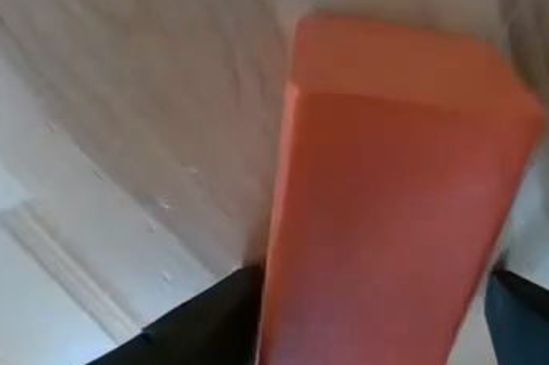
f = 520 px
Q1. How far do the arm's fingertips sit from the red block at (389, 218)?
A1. 0.042 m

